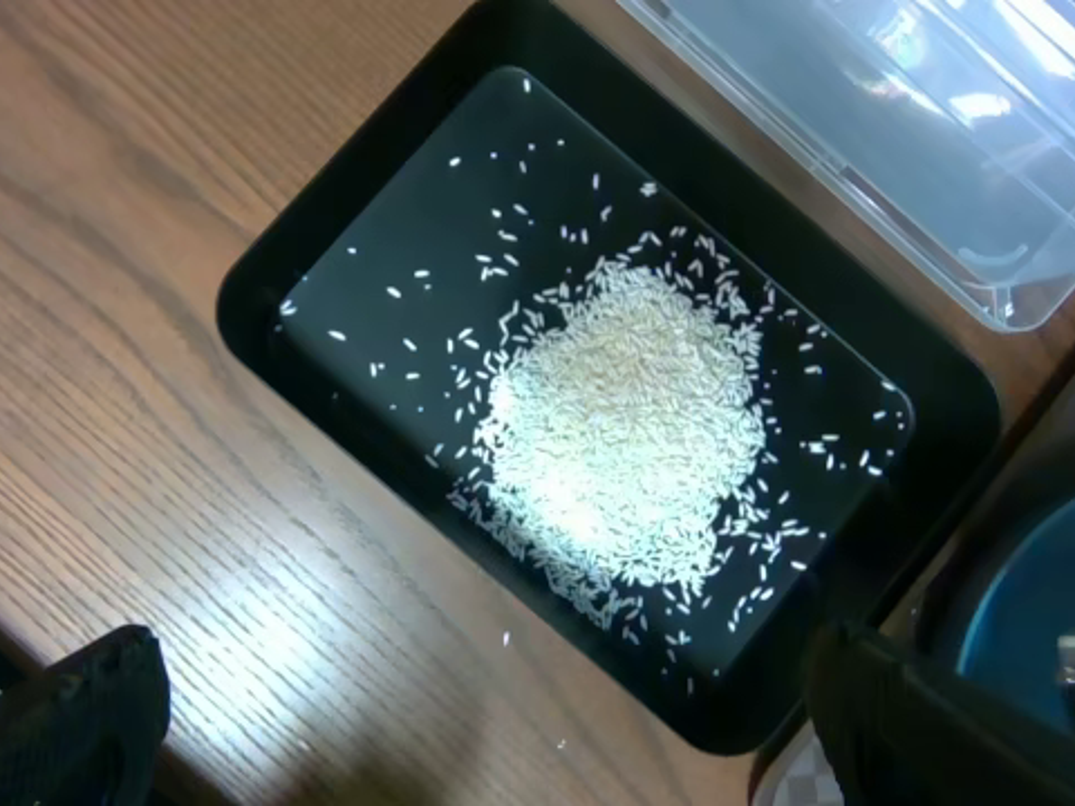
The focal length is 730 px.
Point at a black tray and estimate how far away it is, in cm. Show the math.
Pixel: (343, 292)
Opposite edges: (349, 138), (879, 594)
Size in pixels = sqrt((879 - 349)^2 + (594 - 138)^2) = 699 px
True size ≈ 28.2 cm
Distance = focal length * true size / size in pixels = 730 * 28.2 / 699 = 29.5 cm
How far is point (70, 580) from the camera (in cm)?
30.1
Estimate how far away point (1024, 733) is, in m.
0.064
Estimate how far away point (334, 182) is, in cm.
28.8
